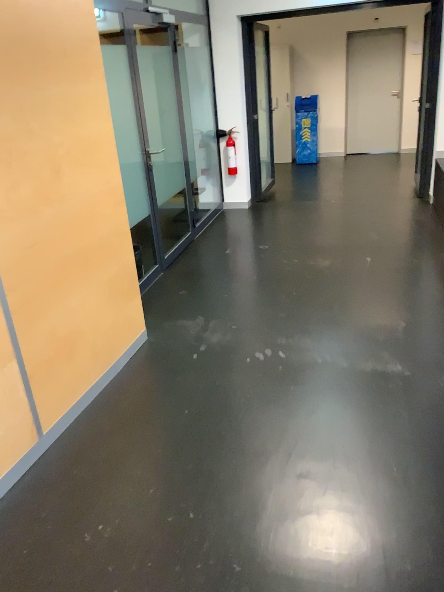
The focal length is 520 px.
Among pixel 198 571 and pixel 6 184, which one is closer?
pixel 198 571

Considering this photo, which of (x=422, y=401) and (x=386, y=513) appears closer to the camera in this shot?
(x=386, y=513)

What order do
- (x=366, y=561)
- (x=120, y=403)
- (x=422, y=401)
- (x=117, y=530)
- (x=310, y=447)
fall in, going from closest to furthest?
(x=366, y=561) < (x=117, y=530) < (x=310, y=447) < (x=422, y=401) < (x=120, y=403)

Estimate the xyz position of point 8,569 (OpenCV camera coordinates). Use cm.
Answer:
(-70, 89, 169)

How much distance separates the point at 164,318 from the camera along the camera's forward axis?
143 inches

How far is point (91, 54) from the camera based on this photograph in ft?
8.46

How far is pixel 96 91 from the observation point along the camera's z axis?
8.64 feet

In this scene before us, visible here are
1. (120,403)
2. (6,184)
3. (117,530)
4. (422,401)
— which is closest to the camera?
(117,530)

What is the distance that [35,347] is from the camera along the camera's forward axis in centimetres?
223

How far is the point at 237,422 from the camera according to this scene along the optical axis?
242 cm

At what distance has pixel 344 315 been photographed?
3.44 metres

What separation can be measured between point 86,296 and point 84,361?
1.10 ft

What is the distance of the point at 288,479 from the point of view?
80.2 inches

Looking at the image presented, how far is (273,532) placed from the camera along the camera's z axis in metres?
1.78

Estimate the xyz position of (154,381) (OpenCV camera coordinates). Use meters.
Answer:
(-0.37, 0.47, 2.86)

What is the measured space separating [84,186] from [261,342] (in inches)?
54.8

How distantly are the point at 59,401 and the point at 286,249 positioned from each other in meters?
2.82

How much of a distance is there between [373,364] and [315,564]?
140cm

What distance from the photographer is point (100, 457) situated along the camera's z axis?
2.24 metres

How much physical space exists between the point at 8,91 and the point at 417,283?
9.75ft

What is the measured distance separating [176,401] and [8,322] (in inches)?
37.8

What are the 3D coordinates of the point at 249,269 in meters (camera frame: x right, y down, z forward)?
(0.23, -0.22, 4.36)

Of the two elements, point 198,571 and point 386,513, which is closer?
point 198,571
